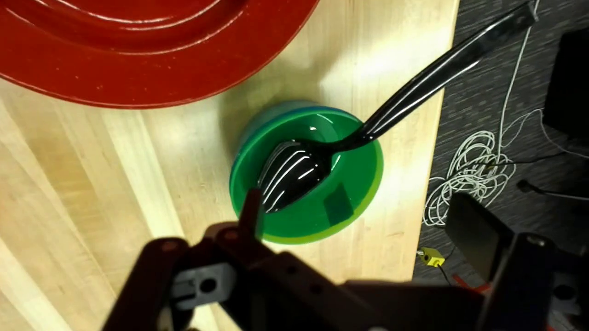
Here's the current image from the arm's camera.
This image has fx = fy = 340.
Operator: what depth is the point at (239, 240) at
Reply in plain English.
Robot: From the lens, the point at (239, 240) is about 11.1 cm away.
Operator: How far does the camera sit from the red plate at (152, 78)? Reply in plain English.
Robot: Seen from the camera, the red plate at (152, 78) lies at a depth of 22.1 cm.
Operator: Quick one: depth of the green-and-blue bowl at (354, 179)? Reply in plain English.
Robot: The range from the camera to the green-and-blue bowl at (354, 179) is 28.4 cm.
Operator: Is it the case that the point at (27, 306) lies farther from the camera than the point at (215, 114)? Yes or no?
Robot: Yes
